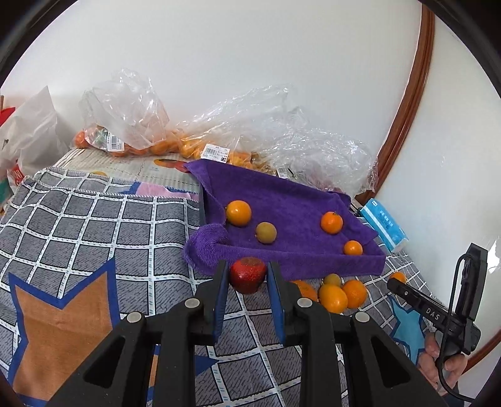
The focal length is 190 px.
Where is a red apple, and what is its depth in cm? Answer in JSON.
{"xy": [248, 275], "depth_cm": 10.4}
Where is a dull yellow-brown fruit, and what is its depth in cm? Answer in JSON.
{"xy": [266, 232], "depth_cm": 23.7}
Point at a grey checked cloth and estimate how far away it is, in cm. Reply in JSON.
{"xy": [94, 225], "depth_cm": 16.3}
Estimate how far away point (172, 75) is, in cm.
33.0
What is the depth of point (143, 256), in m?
0.164
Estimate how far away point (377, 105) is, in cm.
48.7
